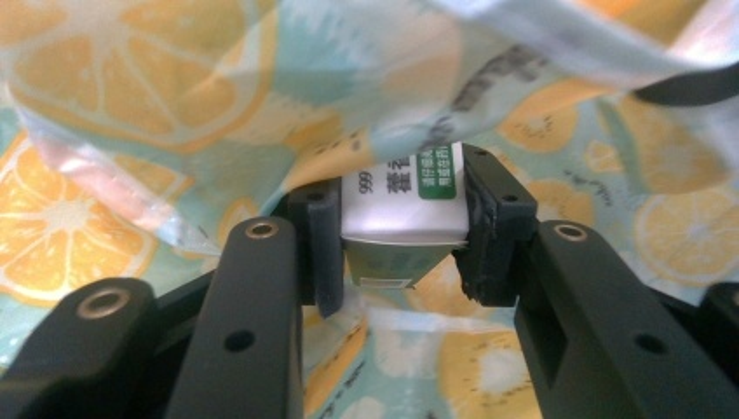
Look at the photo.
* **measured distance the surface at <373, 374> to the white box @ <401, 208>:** 0.108 m
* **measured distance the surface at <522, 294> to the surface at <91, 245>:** 0.183 m
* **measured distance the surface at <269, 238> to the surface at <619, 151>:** 0.219 m
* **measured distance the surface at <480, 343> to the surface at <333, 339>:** 0.065 m
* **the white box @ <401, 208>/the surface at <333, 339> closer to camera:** the white box @ <401, 208>
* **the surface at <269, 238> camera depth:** 0.070 m
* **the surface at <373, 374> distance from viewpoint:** 0.162 m
